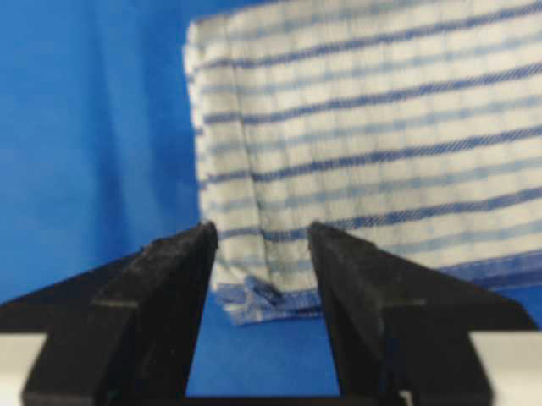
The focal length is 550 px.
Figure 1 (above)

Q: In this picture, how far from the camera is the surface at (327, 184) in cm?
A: 22.6 cm
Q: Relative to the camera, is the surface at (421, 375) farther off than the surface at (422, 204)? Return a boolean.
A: false
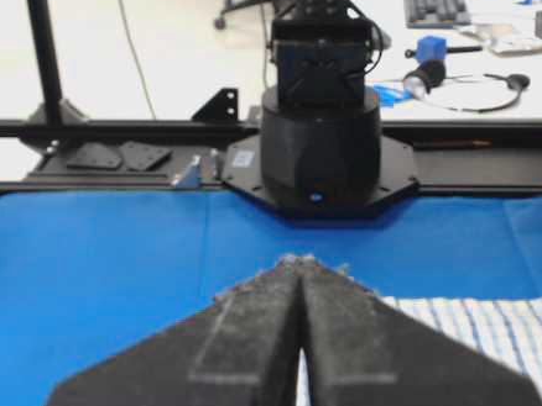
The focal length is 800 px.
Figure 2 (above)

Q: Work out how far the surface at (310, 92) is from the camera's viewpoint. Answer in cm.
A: 75.8 cm
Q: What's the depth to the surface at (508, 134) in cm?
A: 94.0 cm
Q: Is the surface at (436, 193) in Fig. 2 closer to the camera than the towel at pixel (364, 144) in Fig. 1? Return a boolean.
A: false
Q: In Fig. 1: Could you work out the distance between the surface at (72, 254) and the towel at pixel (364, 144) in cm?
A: 13.9 cm
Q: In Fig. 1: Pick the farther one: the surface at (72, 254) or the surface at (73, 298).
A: the surface at (72, 254)
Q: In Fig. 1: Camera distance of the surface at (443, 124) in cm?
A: 22.7 cm
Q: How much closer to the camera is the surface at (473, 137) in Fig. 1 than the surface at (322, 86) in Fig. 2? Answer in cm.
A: 52.8 cm
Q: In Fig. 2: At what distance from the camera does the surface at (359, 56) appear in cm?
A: 72.7 cm
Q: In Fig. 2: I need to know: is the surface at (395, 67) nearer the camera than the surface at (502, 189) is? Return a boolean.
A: false
